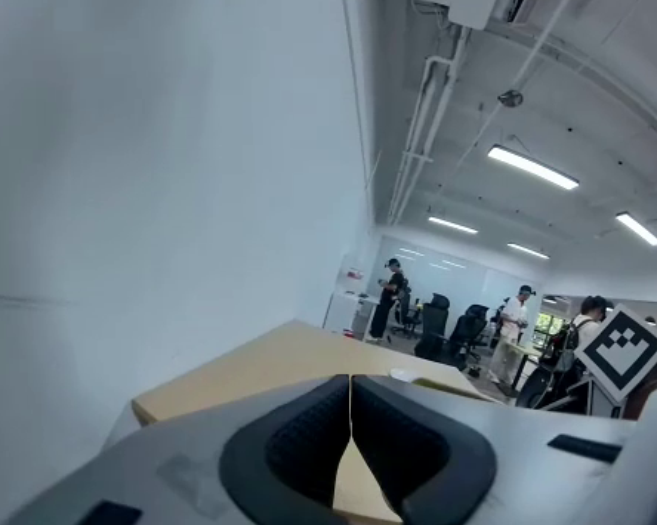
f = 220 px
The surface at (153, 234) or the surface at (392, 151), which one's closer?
The surface at (153, 234).

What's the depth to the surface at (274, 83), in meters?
0.494 meters.

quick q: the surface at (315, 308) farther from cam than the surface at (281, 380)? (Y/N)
Y.

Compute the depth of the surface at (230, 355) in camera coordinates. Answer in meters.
0.646 meters.

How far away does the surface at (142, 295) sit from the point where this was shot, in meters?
0.345 meters.

